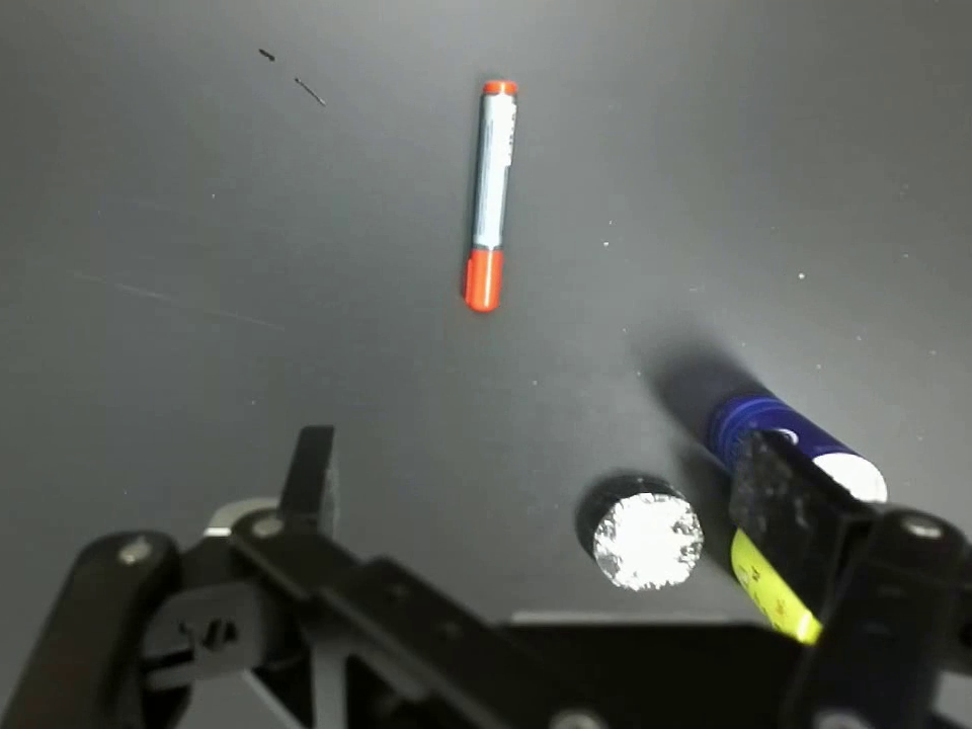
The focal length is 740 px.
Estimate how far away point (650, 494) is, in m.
0.48
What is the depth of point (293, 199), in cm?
45.3
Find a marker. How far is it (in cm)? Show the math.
Location: (499, 89)
Edge pixels: (480, 311), (501, 80)
Size in pixels = sqrt((501 - 480)^2 + (311 - 80)^2) = 232 px
Actual size ≈ 13.3 cm
Distance from the camera = focal length * actual size / size in pixels = 740 * 13.3 / 232 = 42.4 cm
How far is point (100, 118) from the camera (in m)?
0.44
